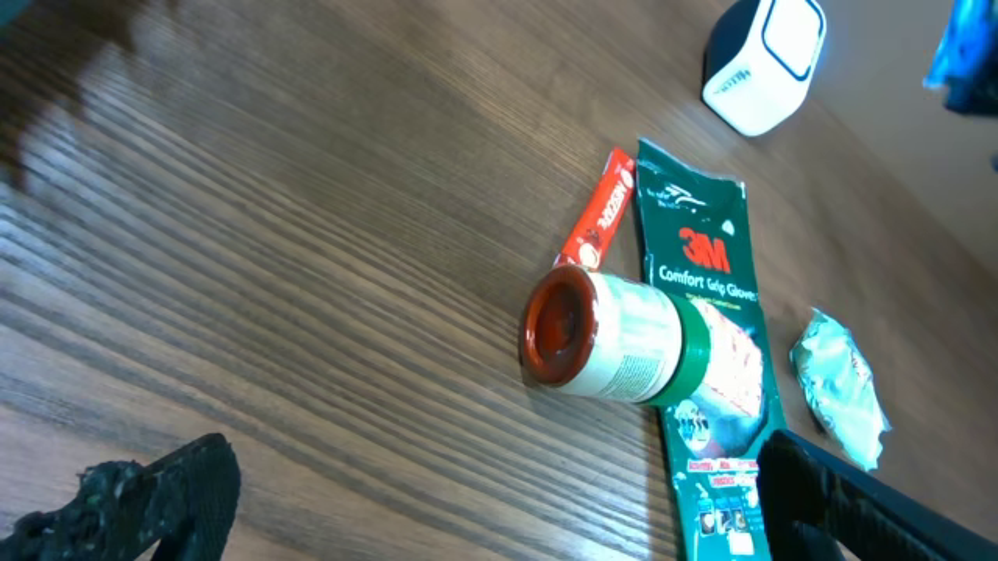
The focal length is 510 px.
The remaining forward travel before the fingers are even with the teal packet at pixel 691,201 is 315 millimetres.
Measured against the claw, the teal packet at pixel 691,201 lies right.
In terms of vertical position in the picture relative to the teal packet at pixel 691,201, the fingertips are further down.
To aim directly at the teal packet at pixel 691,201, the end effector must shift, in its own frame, down.
